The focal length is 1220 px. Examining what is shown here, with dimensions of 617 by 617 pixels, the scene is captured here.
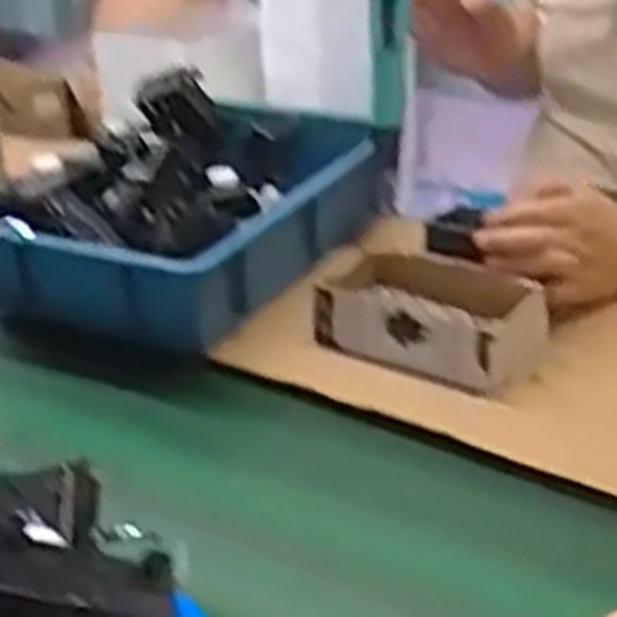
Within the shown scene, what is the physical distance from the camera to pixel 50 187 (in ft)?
3.769

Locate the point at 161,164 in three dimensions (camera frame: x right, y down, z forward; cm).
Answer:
(-13.7, -13.3, 113.3)

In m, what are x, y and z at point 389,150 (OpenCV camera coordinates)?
(0.081, -0.158, 1.220)

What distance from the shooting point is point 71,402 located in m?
1.037

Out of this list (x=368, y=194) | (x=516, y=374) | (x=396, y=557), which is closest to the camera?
(x=396, y=557)

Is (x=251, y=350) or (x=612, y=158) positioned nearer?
(x=251, y=350)

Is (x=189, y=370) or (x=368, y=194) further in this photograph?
(x=368, y=194)

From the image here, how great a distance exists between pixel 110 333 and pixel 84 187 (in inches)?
6.27

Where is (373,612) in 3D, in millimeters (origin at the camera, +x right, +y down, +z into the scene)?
(44, 206, 815)

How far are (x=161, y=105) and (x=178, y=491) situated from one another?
0.501m

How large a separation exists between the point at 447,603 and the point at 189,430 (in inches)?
11.43

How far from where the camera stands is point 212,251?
1.008 metres

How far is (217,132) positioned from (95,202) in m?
0.263

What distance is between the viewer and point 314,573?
2.805 feet

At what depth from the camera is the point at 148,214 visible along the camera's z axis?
3.572ft

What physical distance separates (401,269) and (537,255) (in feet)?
0.402

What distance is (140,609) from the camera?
1.937 ft

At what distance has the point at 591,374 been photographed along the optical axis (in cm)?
99.9

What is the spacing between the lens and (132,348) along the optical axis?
107.8 centimetres

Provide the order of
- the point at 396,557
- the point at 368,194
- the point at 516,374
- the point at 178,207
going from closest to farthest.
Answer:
1. the point at 396,557
2. the point at 516,374
3. the point at 178,207
4. the point at 368,194

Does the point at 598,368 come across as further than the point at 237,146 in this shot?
No

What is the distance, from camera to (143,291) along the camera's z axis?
3.409ft

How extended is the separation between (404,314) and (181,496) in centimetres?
23.5
